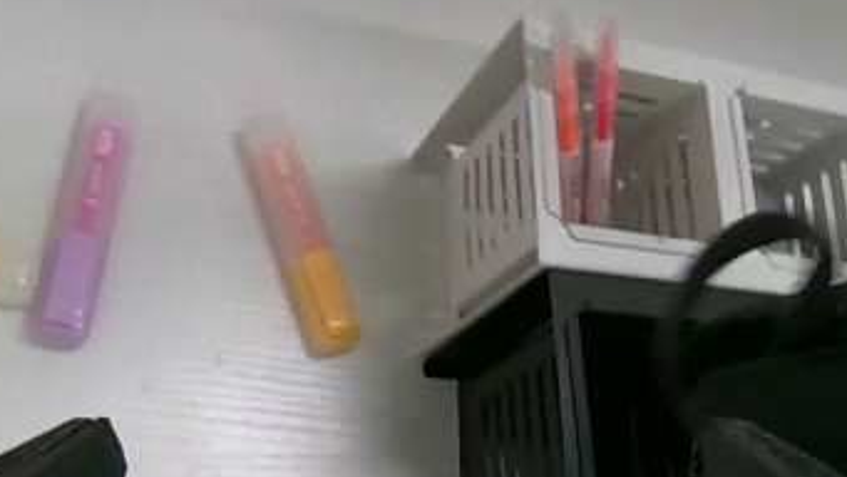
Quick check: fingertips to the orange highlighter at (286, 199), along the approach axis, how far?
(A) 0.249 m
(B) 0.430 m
(A) 0.249 m
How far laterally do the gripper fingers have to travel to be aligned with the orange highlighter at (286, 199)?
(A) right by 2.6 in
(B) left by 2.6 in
(B) left by 2.6 in
